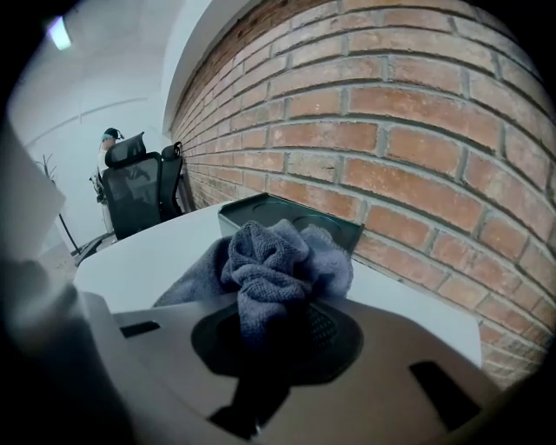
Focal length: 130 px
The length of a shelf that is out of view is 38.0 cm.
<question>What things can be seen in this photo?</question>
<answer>There is a crumpled cloth, a dark green tray, a white table, a brick wall, a black office chair and part of a gripper.</answer>
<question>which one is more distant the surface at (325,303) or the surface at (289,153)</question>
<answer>the surface at (289,153)</answer>
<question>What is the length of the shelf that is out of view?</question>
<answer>38.0 cm</answer>
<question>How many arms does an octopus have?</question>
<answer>An octopus has eight arms.</answer>
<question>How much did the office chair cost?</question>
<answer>The photo can't tell us what the chair cost.</answer>
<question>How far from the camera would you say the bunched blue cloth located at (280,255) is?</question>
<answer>78 mm</answer>
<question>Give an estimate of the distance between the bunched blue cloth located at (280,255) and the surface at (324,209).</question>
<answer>205 mm</answer>
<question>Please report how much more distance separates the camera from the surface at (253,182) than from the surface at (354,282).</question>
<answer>193 mm</answer>
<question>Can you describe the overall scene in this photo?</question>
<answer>A robot's gripper is at a crumpled blue-grey cloth above a white table, with a dark green tray just behind it. A brick wall runs along the right side, and a black office chair stands in the background on the left.</answer>
